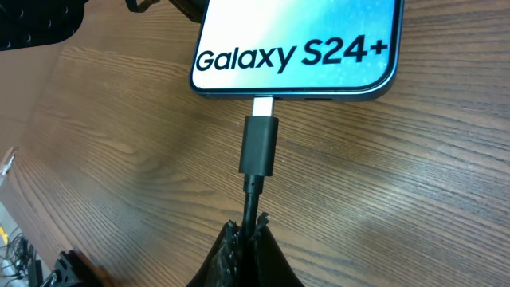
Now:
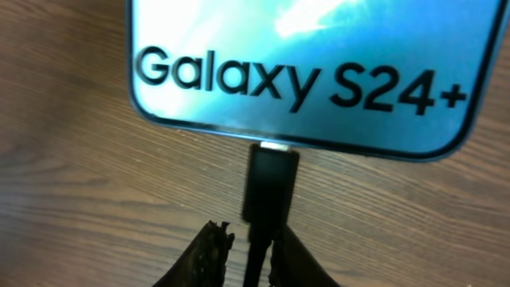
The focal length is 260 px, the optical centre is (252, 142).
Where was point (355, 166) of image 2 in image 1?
[444, 190]
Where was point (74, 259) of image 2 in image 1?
[186, 252]
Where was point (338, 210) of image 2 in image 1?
[424, 236]
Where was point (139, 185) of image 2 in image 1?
[236, 197]
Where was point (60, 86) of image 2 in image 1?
[190, 121]
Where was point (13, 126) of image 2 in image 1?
[160, 150]
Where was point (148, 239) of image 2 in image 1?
hidden
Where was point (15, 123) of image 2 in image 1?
[161, 148]
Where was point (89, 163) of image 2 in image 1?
[203, 177]
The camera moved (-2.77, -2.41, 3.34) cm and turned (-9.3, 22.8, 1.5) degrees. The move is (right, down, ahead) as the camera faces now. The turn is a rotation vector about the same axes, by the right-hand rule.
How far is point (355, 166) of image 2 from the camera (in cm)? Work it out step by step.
Same point in image 1: (444, 190)
Lens distortion: small
With the camera's turn undone = (444, 190) rotated by (9.3, -22.8, -1.5) degrees = (314, 139)
Shift in x = 314 − 355 = -41 px
Pixels from centre = 314 − 252 = 62 px
Depth = (focal length × move right − pixels from centre × move ahead) / shift = (260 × (-2.77) − 62 × 3.34) / (-41) = (-720.2 − 207.08) / (-41) = -927.28 / (-41) = 22.6 cm
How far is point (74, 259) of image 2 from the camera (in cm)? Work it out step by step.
Same point in image 1: (186, 252)
Lens distortion: small
With the camera's turn undone = (186, 252) rotated by (9.3, -22.8, -1.5) degrees = (68, 225)
Shift in y = 225 − 259 = -34 px
Pixels from centre = 225 − 142 = 83 px
Depth = (focal length × move down − pixels from centre × move ahead) / shift = (260 × (-2.41) − 83 × 3.34) / (-34) = (-626.6 − 277.22) / (-34) = -903.82 / (-34) = 26.6 cm
